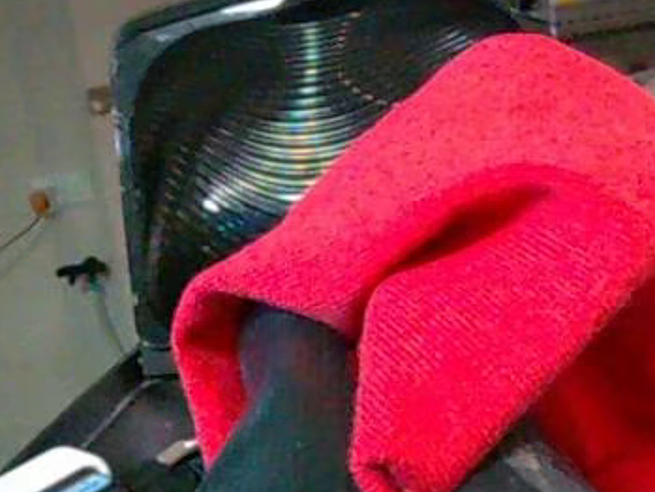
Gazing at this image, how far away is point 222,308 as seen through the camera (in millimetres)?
88

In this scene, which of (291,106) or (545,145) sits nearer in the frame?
(545,145)

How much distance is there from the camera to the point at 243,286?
0.082 meters

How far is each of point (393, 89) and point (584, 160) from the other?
2.396 feet

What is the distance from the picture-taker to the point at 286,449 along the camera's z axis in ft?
0.199

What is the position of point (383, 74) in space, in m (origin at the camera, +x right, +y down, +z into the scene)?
(0.057, -0.175, 0.787)

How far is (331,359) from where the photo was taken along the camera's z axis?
0.070 meters

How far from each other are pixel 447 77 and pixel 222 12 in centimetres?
77.7

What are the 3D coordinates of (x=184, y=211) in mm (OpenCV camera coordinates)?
(-159, -38, 849)

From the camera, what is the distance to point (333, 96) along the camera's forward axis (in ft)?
2.633

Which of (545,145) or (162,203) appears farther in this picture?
(162,203)

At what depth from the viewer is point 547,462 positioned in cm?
6.4

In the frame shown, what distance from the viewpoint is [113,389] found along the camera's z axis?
33.21 inches

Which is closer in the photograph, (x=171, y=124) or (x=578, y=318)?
(x=578, y=318)

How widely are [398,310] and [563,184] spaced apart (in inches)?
0.77

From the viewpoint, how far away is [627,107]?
8.3cm

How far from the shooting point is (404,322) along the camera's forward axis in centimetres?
6.7

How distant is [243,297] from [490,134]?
0.104 ft

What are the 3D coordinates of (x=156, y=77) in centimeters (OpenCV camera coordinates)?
(-19.2, -18.8, 86.2)
